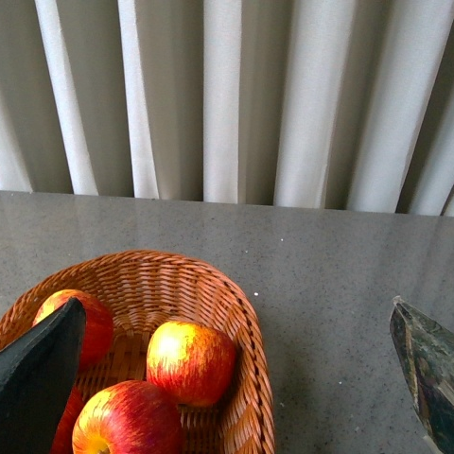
I want to touch the apple at column 131, row 418. How should I move, in my own frame, in cm? Just the number. Positive means right and down and forward.
(-5.2, 15.2, 7.0)

Determine if the wicker basket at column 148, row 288 is positioned left of the end effector.
yes

If the end effector travels 39 centimeters straight along where it's pointed, does it stop short of the wicker basket?
no

